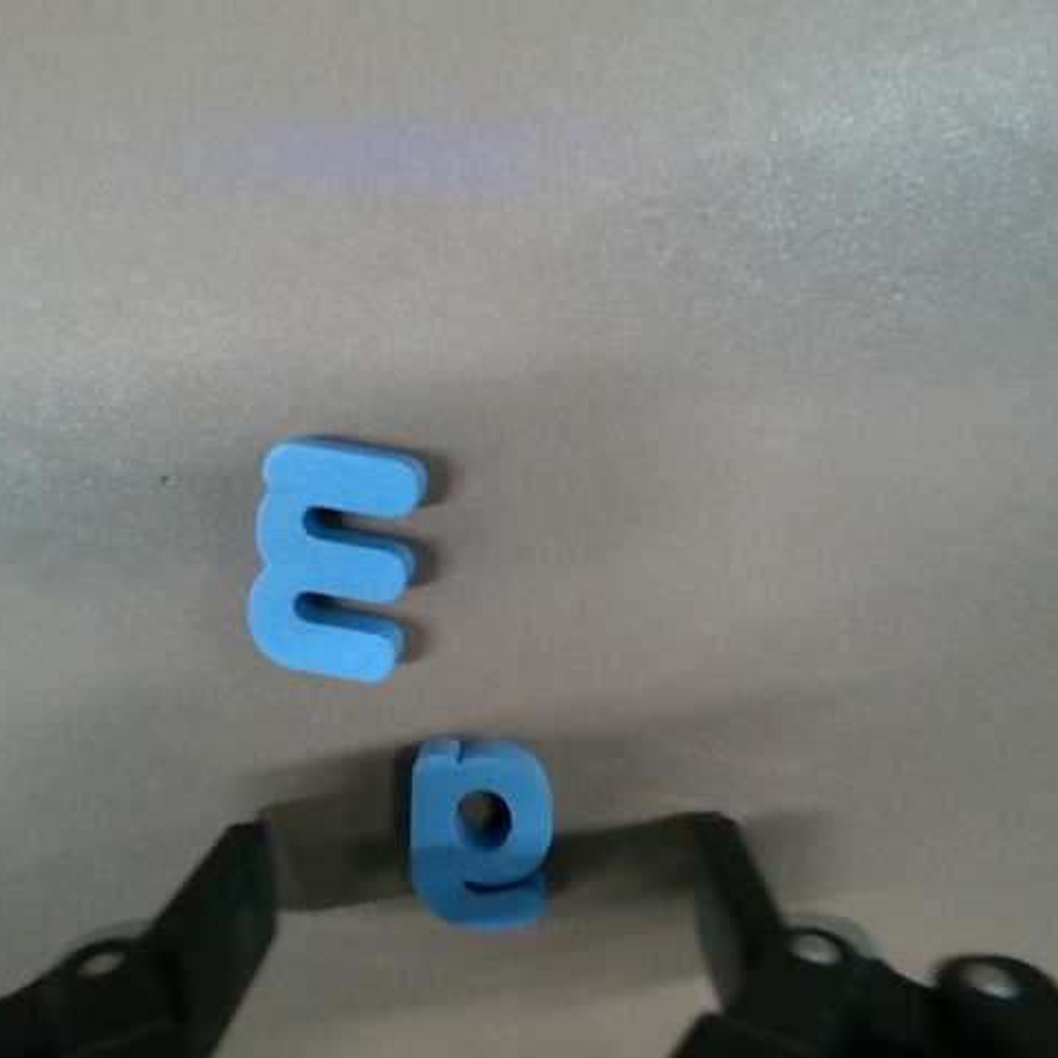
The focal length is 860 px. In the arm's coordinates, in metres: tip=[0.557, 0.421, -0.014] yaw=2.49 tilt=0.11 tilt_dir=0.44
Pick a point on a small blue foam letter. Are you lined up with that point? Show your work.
Small blue foam letter: at (479, 832)
Spot straight below the gripper: (484, 843)
Offset right in the picture: about 0.001 m
Offset up in the picture: about 0.012 m
Picture right, in the arm's axes = (cos(yaw), sin(yaw)) = (cos(2.49), sin(2.49)) = (-0.795, 0.606)
Picture up, in the arm's axes = (-sin(yaw), cos(yaw)) = (-0.606, -0.795)
Move = offset right * picture right + offset up * picture up = 0.001 * (-0.795, 0.606) + 0.012 * (-0.606, -0.795) = (-0.008, -0.009) m
New position = tip + move = (0.557, 0.421) + (-0.008, -0.009) = (0.549, 0.412) m
Distance to move = sqrt((-0.008)^2 + (-0.009)^2) = 0.012 m
Lined up (within 0.02 m)? 0.012 < 0.02, so yes
